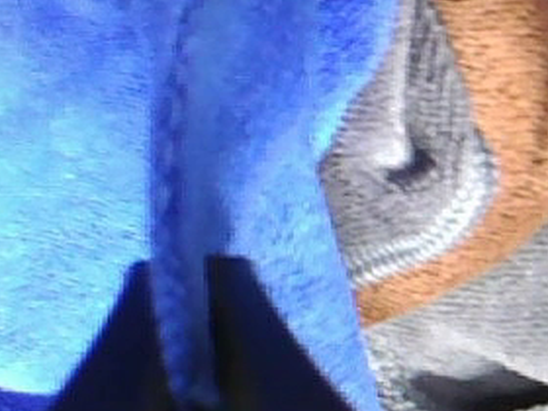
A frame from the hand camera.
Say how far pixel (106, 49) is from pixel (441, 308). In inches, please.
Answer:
Approximately 3.0 inches.
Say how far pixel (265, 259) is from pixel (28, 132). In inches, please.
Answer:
Approximately 2.0 inches.
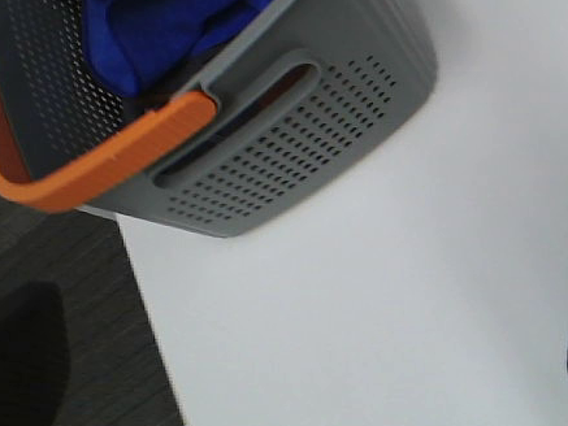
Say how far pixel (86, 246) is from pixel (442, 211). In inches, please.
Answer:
Approximately 46.7 inches.
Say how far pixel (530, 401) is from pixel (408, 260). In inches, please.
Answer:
Approximately 4.5 inches.
